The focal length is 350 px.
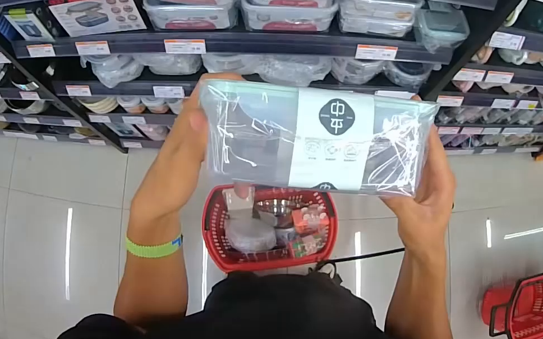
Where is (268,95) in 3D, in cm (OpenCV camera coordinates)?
(-0.2, -4.6, 21.3)

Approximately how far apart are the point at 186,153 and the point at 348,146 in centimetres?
12.5

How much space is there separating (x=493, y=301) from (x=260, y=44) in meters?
1.56

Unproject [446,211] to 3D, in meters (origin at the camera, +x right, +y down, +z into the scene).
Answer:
(0.164, 0.046, 0.298)

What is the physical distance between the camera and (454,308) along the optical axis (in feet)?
4.73

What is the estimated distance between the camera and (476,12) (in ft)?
2.00

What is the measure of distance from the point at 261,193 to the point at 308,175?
1113mm

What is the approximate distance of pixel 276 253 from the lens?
1.31 metres

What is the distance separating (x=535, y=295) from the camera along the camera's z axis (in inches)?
54.93

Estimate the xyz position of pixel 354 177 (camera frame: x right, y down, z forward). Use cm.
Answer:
(5.6, 0.7, 23.1)

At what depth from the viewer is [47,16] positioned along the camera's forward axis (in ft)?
2.09

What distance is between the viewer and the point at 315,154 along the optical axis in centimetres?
22.2

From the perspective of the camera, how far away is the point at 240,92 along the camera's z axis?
0.714 feet

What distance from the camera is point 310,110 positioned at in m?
0.21

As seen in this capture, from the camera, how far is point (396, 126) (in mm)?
219
